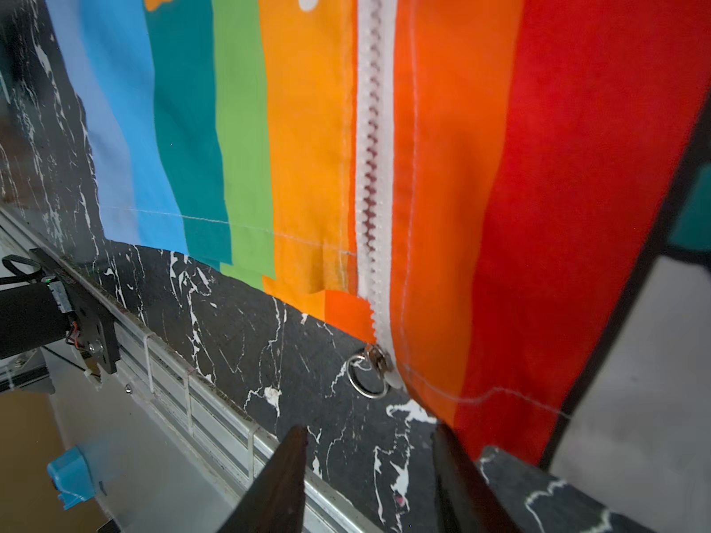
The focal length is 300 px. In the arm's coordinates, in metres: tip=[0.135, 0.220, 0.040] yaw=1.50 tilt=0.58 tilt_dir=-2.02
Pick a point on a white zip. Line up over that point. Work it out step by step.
White zip: pixel (369, 180)
Where the gripper would land: (407, 393)
Offset right in the picture ~ -0.012 m
Offset up in the picture ~ 0.074 m
Picture right, in the arm's axes = (cos(yaw), sin(yaw)) = (cos(1.50), sin(1.50)) = (0.071, 0.997)
Picture up, in the arm's axes = (-sin(yaw), cos(yaw)) = (-0.997, 0.071)
Move = offset right * picture right + offset up * picture up = -0.012 * (0.071, 0.997) + 0.074 * (-0.997, 0.071) = (-0.075, -0.007) m
Target = tip + move = (0.135, 0.220) + (-0.075, -0.007) = (0.060, 0.213) m
Length of the move = sqrt((-0.075)**2 + (-0.007)**2) = 0.075 m
Lined up before moving (within 0.02 m)? 0.075 >= 0.02, so no
